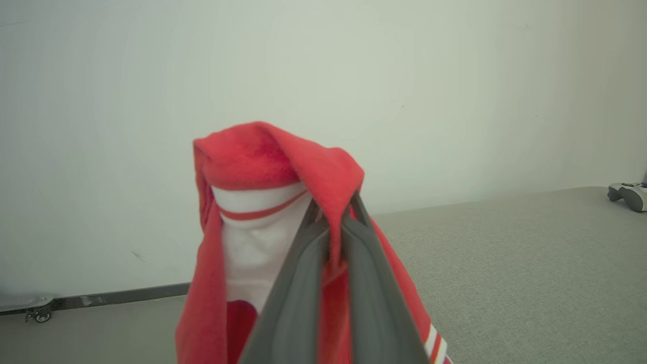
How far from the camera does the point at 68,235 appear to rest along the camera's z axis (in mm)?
726

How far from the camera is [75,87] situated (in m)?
0.607

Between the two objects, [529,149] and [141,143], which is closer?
[141,143]

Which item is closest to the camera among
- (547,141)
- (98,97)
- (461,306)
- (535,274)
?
(461,306)

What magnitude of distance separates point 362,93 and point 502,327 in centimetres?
62.3

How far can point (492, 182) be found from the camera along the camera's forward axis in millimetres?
861

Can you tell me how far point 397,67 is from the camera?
0.693 m

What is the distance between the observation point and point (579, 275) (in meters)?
0.358

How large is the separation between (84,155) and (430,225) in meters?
0.898

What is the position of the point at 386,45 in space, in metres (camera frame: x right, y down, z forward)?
(0.169, -0.410, 0.669)

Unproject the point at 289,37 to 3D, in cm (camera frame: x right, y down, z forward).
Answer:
(-8.5, -40.8, 63.3)

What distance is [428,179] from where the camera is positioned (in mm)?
827

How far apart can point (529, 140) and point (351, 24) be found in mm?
686

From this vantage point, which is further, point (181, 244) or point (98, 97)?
point (181, 244)

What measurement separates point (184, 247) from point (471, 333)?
810 mm

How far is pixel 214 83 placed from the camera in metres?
0.652

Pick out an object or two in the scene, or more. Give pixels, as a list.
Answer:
- red garment [273, 167]

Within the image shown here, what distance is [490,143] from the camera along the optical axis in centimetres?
80.4
